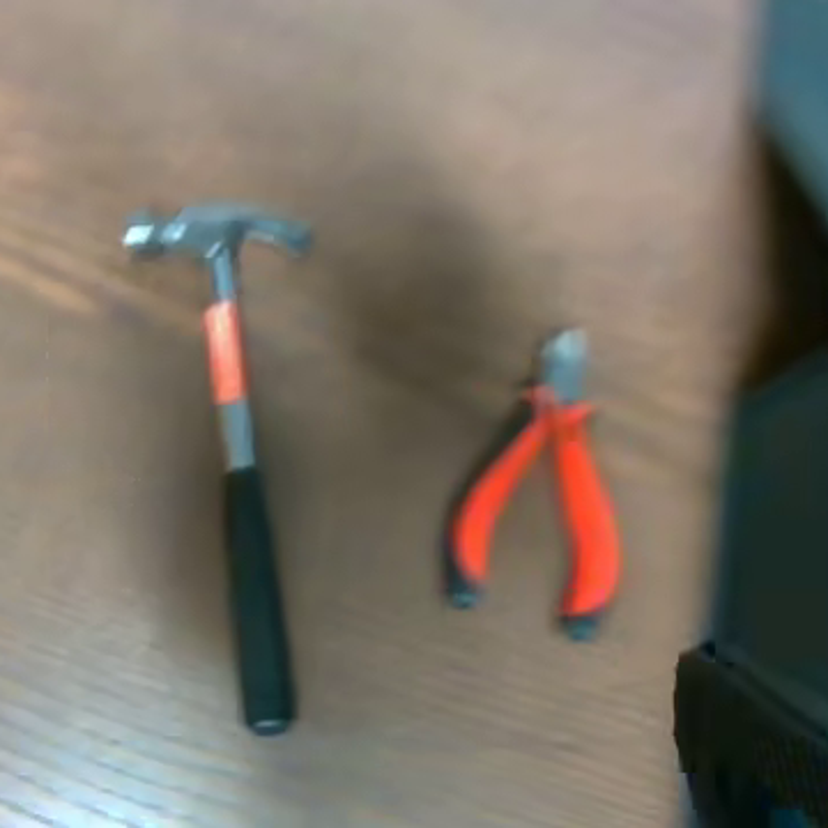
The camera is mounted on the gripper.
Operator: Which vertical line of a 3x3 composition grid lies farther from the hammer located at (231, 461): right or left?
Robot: right
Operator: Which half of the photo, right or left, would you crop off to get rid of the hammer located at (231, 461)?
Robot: left
